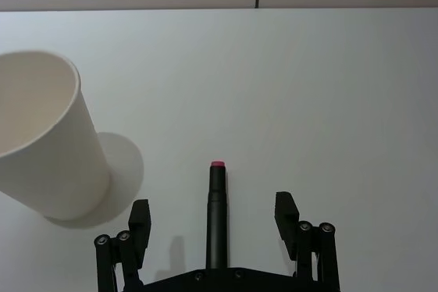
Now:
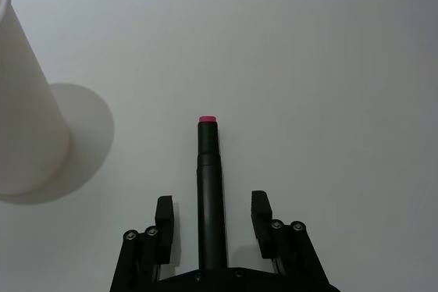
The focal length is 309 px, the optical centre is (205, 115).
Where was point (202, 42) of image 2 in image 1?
[218, 98]
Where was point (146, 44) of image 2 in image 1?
[172, 100]
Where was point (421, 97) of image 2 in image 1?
[409, 147]
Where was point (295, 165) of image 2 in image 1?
hidden
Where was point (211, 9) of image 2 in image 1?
[227, 70]
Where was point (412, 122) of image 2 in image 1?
[399, 169]
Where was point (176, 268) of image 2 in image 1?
hidden
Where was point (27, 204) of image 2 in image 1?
[74, 228]
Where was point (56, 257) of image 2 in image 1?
[95, 272]
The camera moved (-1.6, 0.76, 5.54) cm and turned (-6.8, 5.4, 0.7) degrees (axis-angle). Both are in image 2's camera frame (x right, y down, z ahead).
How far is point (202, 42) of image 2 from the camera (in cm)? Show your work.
Same point in image 1: (218, 98)
Lens distortion: small
Corrected for the turn = (218, 98) rotated by (6.8, -5.4, -0.7) degrees = (188, 61)
Disparity in y = 61 - 42 = 19 px
Pixels from centre = 61 - 115 = -54 px
Depth = (focal length × move down - pixels from centre × move ahead) / disparity = (309 × 0.76 - (-54) × 5.54) / 19 = (234.84 - (-299.16)) / 19 = 534 / 19 = 28.1 cm
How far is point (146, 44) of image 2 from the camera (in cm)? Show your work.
Same point in image 1: (172, 100)
Lens distortion: small
Corrected for the turn = (172, 100) rotated by (6.8, -5.4, -0.7) degrees = (141, 63)
Disparity in y = 63 - 44 = 19 px
Pixels from centre = 63 - 115 = -52 px
Depth = (focal length × move down - pixels from centre × move ahead) / disparity = (309 × 0.76 - (-52) × 5.54) / 19 = (234.84 - (-288.08)) / 19 = 522.92 / 19 = 27.5 cm
